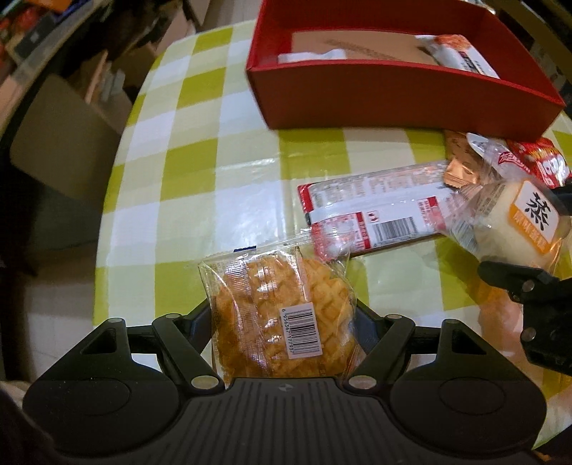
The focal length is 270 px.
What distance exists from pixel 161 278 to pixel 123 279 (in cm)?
4.4

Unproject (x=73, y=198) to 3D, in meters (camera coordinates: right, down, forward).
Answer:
(-0.220, -0.046, 0.210)

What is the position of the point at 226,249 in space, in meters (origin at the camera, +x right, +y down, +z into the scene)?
(-0.045, 0.005, 0.198)

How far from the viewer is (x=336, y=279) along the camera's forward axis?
137mm

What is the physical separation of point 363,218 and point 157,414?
6.52 inches

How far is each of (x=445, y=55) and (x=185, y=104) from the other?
0.289 metres

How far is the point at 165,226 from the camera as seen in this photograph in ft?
0.697

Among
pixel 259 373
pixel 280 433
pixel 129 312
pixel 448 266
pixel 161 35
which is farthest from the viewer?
pixel 161 35

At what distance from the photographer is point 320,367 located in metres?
0.119

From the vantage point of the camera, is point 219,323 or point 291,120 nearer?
point 219,323

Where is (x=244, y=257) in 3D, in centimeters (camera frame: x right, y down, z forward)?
(-2.2, 0.8, 14.1)

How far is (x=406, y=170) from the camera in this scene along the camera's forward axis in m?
0.187

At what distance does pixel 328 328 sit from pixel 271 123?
0.552 ft

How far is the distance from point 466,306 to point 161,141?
0.311 meters

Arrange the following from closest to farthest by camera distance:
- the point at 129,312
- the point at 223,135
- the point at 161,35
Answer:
the point at 129,312, the point at 223,135, the point at 161,35

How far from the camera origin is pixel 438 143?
0.194 m

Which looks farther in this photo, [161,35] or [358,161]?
[161,35]

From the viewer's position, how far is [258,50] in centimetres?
16.8

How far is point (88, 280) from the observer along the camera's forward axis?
51.9 cm

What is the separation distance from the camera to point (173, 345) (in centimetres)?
7.5

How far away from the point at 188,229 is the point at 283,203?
0.080 metres

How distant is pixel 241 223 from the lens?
20.2 cm

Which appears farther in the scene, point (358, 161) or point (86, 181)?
point (86, 181)
